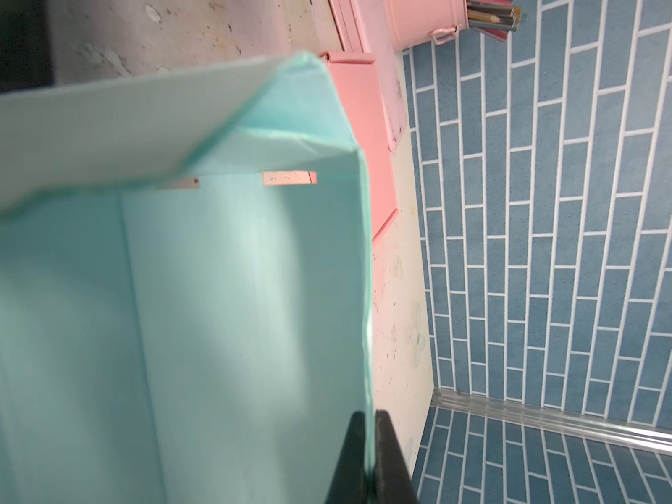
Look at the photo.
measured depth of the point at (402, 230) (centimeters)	50.4
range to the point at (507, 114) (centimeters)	49.3
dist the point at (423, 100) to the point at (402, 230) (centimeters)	25.5
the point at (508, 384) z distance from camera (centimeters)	66.1
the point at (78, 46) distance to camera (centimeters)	13.2
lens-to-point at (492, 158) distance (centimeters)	52.5
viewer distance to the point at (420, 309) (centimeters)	61.2
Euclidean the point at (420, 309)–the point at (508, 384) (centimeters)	31.3
